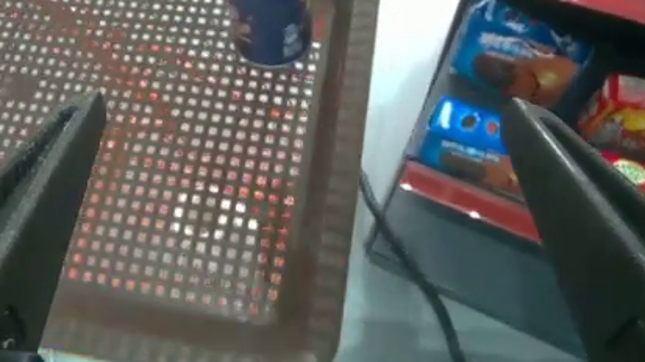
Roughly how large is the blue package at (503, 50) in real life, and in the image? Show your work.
Actual size ≈ 14.4 cm
Edges: (460, 29), (571, 84)
Size in pixels = √((571 - 460)² + (84 - 29)²) = 124 px
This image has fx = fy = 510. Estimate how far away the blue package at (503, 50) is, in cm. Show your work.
Distance from the camera = focal length · actual size / size in pixels = 510 · 14.4 / 124 = 59.2 cm
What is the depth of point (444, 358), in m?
1.008
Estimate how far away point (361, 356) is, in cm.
99.5
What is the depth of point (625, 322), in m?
0.084
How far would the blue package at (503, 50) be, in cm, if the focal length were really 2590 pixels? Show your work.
Distance from the camera = focal length · actual size / size in pixels = 2590 · 14.4 / 124 = 300.8 cm
